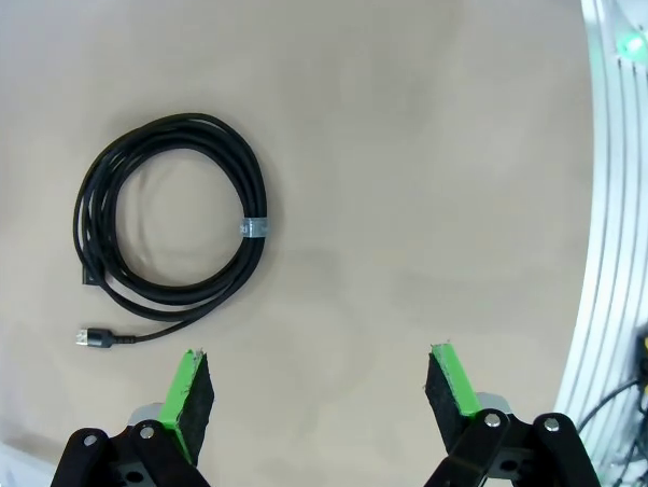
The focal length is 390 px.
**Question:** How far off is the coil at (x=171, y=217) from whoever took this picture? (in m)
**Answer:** 0.256 m

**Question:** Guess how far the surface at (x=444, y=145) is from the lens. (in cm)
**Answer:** 24.9 cm

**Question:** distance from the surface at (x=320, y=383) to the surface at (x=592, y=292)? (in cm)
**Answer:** 36.1 cm

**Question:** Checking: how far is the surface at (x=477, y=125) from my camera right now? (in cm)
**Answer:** 24.7 cm

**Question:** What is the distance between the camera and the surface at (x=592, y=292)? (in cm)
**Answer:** 39.9 cm

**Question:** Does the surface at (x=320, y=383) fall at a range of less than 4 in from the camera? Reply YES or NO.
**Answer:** NO

